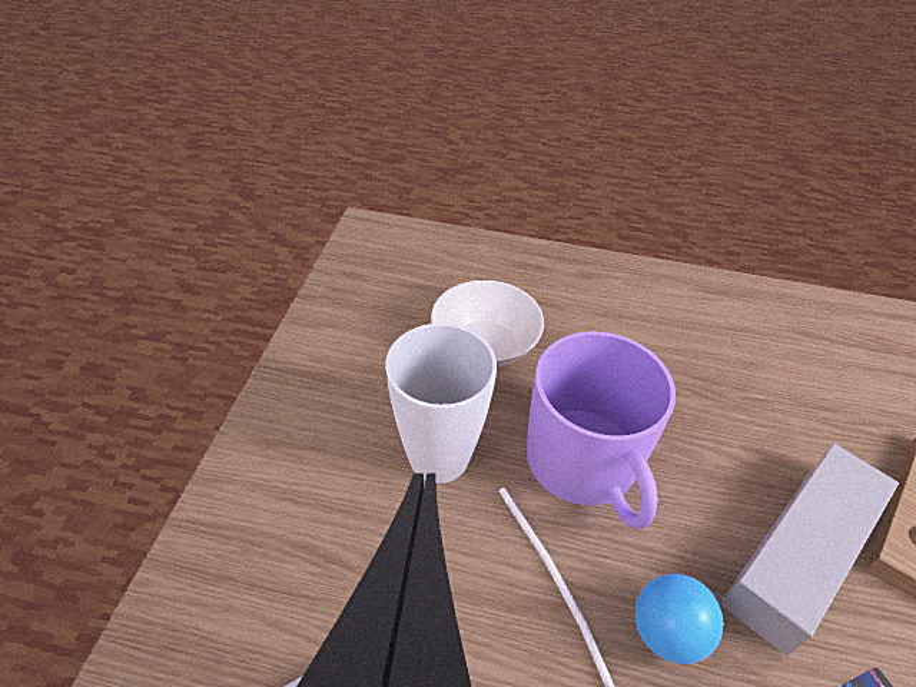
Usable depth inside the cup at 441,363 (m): 0.110
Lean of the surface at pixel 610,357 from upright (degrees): 1
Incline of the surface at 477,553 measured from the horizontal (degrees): 0
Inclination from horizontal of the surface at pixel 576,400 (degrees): 86
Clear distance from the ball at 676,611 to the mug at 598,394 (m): 0.031
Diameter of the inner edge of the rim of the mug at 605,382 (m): 0.088
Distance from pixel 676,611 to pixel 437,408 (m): 0.184
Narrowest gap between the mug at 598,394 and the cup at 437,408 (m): 0.029
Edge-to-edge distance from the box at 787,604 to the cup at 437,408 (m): 0.188
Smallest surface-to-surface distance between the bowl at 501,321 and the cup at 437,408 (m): 0.046
